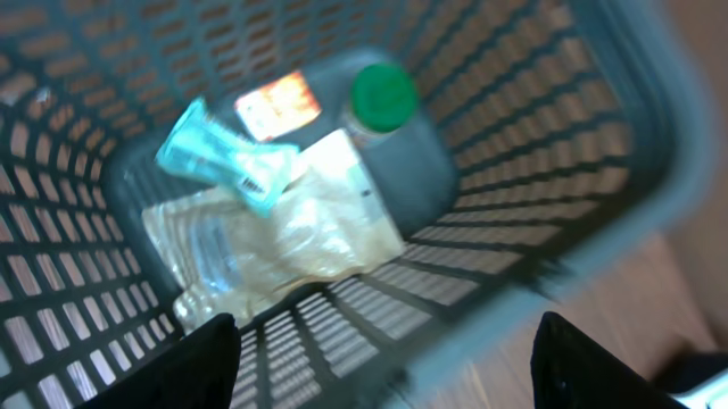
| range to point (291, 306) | 378 mm. |
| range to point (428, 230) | 411 mm. |
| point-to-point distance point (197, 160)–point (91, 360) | 198 mm. |
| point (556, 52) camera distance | 281 mm. |
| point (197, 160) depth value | 363 mm. |
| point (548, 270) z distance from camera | 194 mm. |
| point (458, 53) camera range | 367 mm. |
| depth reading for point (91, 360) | 222 mm. |
